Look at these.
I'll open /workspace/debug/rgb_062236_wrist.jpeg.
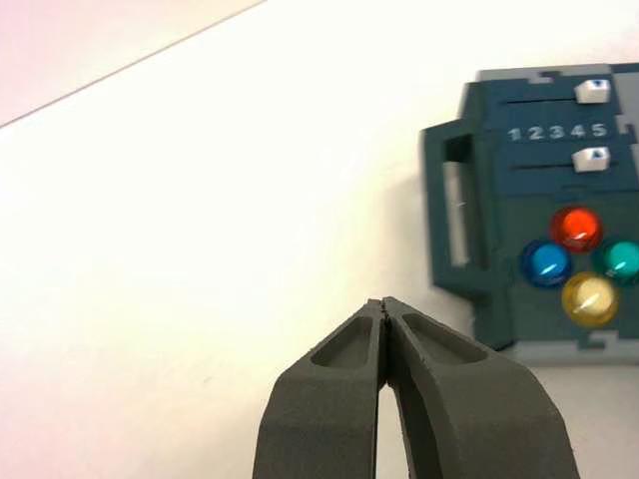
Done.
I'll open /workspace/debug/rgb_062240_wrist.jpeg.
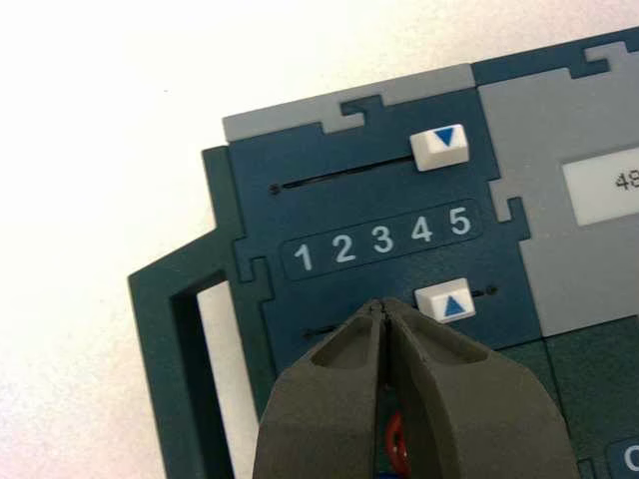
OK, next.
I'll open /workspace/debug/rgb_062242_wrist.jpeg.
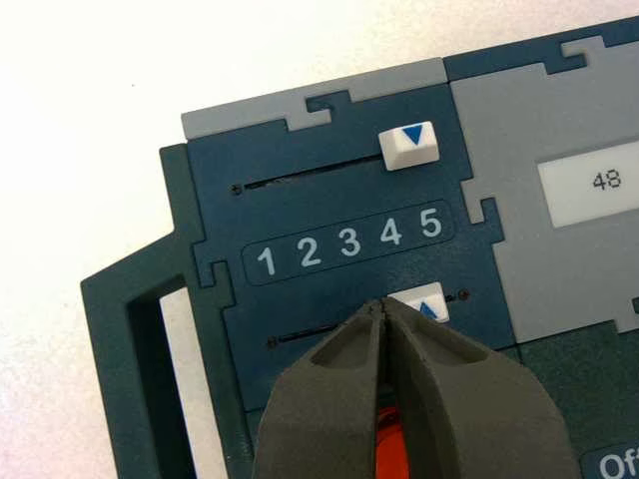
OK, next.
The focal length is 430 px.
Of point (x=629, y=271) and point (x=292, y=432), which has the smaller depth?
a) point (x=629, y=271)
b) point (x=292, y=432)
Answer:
b
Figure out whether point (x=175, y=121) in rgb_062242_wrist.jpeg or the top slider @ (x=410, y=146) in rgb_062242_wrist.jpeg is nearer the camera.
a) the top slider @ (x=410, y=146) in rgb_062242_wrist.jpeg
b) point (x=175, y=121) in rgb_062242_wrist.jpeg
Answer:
a
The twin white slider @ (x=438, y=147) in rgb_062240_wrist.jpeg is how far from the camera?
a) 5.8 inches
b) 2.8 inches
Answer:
a
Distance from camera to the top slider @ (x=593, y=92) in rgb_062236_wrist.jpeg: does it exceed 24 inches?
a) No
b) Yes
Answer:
a
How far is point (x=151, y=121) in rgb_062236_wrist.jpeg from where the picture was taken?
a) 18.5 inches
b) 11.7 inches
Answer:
a
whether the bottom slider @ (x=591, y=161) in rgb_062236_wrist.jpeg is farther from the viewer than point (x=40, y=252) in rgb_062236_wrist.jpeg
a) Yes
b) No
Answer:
b
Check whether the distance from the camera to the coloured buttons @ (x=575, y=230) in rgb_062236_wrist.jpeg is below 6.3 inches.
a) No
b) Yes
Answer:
a
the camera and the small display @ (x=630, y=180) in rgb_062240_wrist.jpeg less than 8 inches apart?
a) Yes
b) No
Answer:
a
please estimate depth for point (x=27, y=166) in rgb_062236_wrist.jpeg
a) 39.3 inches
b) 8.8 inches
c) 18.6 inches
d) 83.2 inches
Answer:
c
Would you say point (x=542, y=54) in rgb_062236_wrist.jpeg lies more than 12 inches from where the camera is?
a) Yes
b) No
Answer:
a
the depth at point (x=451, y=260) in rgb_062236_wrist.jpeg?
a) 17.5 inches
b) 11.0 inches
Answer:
b
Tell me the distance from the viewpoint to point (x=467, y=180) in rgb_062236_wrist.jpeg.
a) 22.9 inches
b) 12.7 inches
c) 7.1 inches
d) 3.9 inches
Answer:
b
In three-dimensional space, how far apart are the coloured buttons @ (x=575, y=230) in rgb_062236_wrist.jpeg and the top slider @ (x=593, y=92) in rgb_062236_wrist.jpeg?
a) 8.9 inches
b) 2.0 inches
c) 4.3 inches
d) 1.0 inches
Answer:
c
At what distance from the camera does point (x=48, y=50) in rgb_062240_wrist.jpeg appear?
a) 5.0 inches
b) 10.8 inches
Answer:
b
